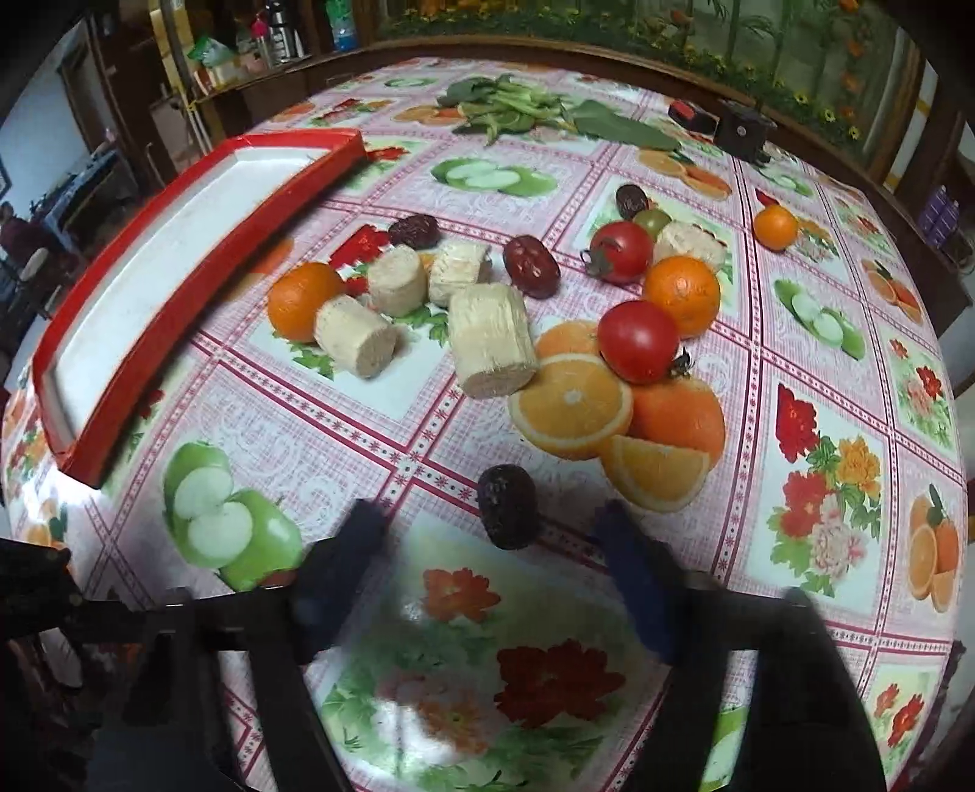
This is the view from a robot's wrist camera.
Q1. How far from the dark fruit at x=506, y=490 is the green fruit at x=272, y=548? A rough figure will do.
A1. 9 cm.

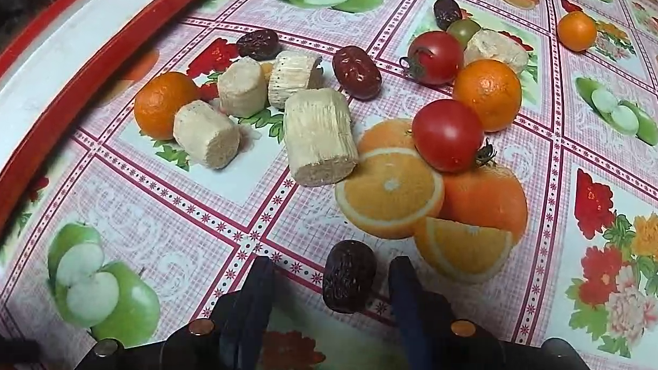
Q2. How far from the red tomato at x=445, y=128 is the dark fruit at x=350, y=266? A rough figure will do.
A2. 7 cm.

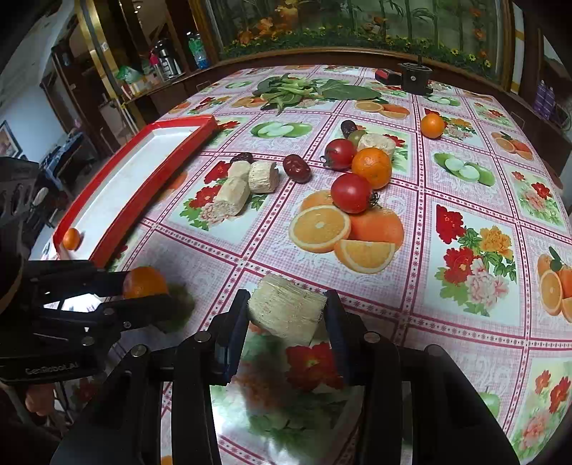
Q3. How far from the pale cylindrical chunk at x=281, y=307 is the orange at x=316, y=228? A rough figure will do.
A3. 8 cm.

